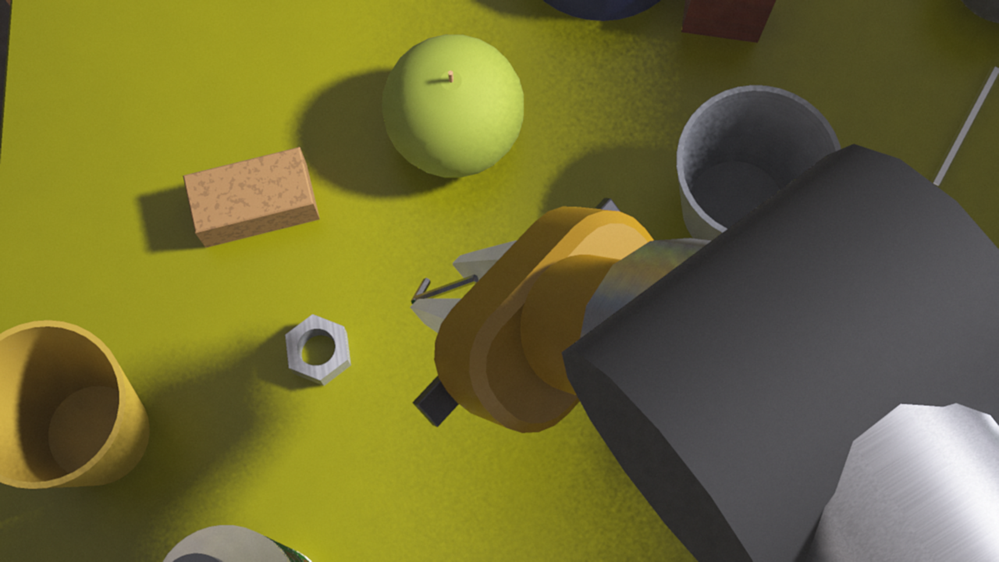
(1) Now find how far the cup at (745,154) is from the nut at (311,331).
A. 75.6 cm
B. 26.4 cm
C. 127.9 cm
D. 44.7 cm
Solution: B
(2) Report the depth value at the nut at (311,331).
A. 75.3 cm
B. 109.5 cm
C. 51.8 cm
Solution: A
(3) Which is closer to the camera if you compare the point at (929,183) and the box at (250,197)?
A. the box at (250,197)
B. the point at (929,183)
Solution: B
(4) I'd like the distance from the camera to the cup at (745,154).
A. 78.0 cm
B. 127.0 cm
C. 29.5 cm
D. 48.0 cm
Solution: A
